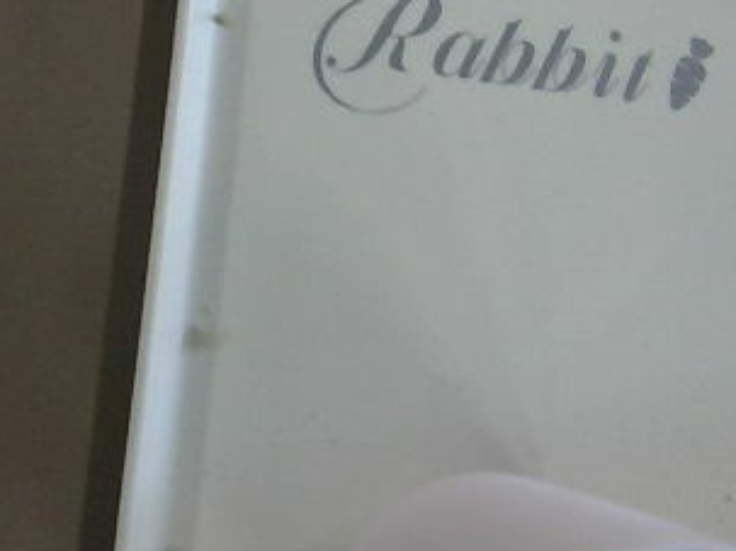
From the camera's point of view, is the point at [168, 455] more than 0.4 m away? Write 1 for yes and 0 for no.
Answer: 0
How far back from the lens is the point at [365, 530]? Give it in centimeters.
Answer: 22.7 cm
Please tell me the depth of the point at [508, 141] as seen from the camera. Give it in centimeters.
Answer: 23.9 cm
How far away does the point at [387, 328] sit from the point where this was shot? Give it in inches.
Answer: 9.1 in
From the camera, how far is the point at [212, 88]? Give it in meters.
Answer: 0.225 m
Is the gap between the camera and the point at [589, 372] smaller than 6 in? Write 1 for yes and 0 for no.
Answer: 0
